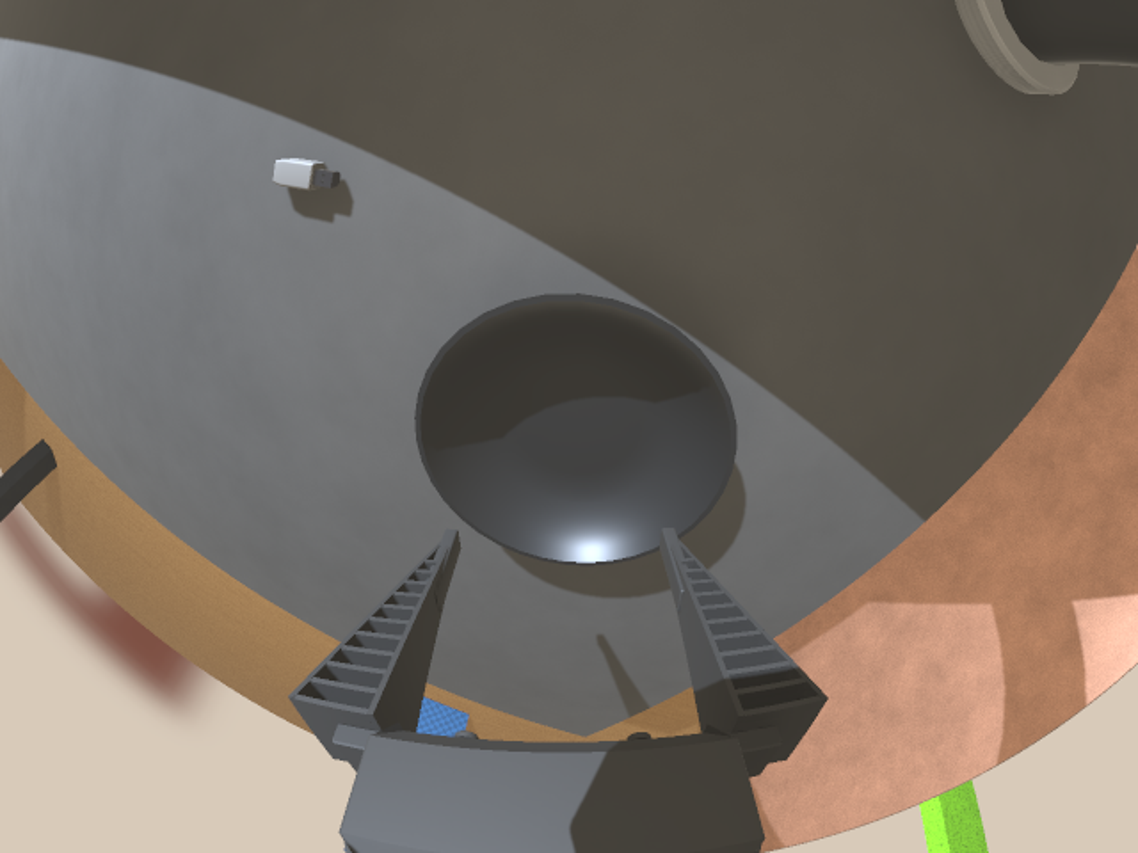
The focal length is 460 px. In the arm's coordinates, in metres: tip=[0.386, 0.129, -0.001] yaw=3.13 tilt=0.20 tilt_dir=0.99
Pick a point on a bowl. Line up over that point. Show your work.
Bowl: at (575, 429)
Where the gripper would land: (578, 428)
Offset right in the image: about -0.001 m
Offset up in the image: about -0.001 m
Image right, in the arm's axes = (cos(yaw), sin(yaw)) = (cos(3.13), sin(3.13)) = (-1.000, 0.012)
Image up, in the arm's axes = (-sin(yaw), cos(yaw)) = (-0.012, -1.000)
Move = offset right * image right + offset up * image up = -0.001 * (-1.000, 0.012) + (-0.001) * (-0.012, -1.000) = (0.001, 0.001) m
Goal = tip + move = (0.386, 0.129) + (0.001, 0.001) = (0.387, 0.130) m
Length of the move = sqrt(0.001^2 + 0.001^2) = 0.001 m
Lined up before the move (within 0.02 m)? 0.001 < 0.02, so yes
